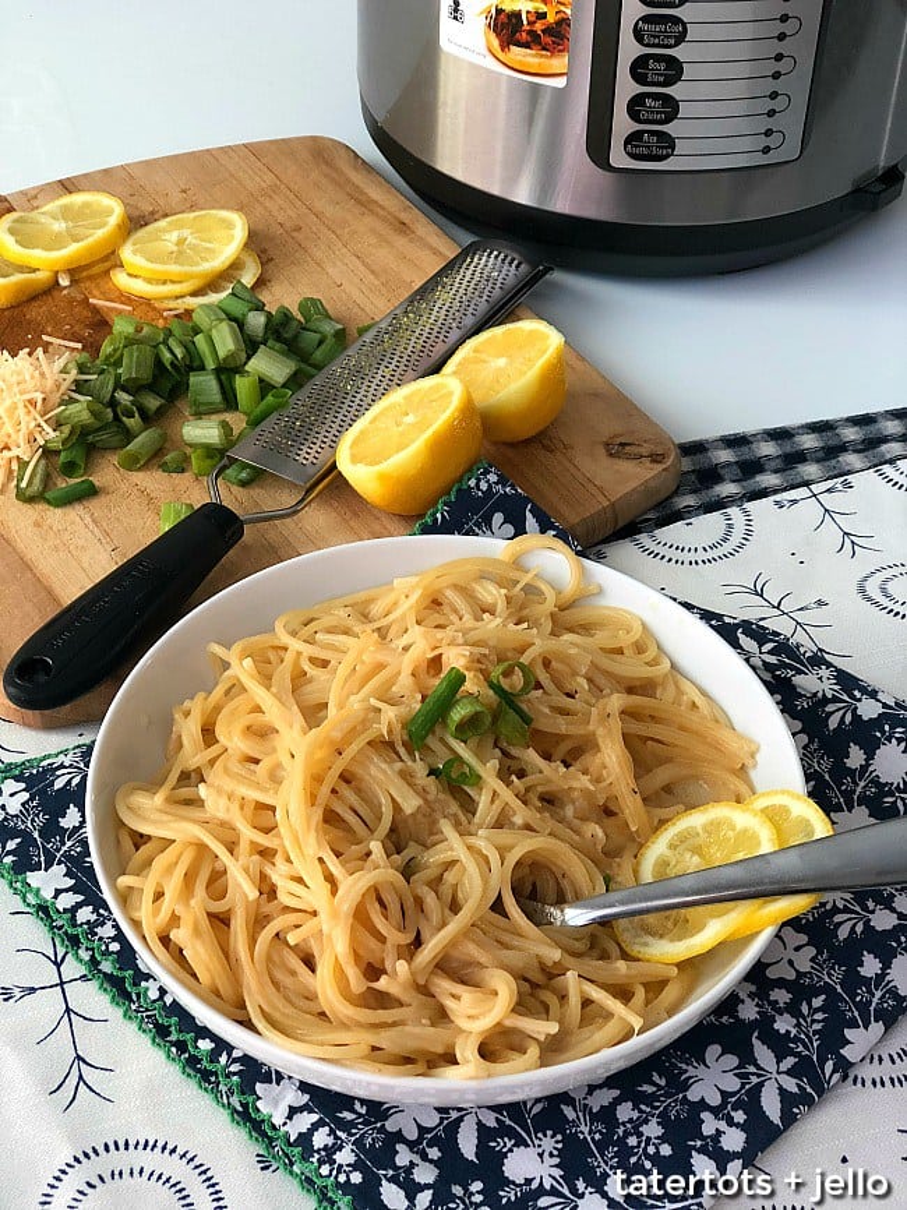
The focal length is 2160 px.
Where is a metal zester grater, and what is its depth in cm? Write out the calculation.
Pixel: (384, 366)
Edges: (214, 500), (518, 251)
Size in pixels = √((518 − 214)² + (500 − 251)²) = 393 px
True size ≈ 15.5 cm
Depth = focal length × true size / size in pixels = 2160 × 15.5 / 393 = 85.2 cm
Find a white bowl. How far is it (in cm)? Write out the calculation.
Pixel: (349, 574)
Edges: (109, 713), (773, 931)
Size in pixels = √((773 − 109)² + (931 − 713)²) = 699 px
True size ≈ 22.2 cm
Depth = focal length × true size / size in pixels = 2160 × 22.2 / 699 = 68.6 cm
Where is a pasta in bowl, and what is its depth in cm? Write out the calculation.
Pixel: (423, 810)
Edges: (99, 860), (791, 754)
Size in pixels = √((791 − 99)² + (860 − 754)²) = 700 px
True size ≈ 21.3 cm
Depth = focal length × true size / size in pixels = 2160 × 21.3 / 700 = 65.7 cm
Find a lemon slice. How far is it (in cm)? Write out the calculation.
Pixel: (690, 857)
Edges: (645, 959), (740, 804)
Size in pixels = √((740 − 645)² + (959 − 804)²) = 182 px
True size ≈ 5.3 cm
Depth = focal length × true size / size in pixels = 2160 × 5.3 / 182 = 62.9 cm
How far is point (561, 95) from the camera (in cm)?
82.0
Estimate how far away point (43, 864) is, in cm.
68.0
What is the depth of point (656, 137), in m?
0.822
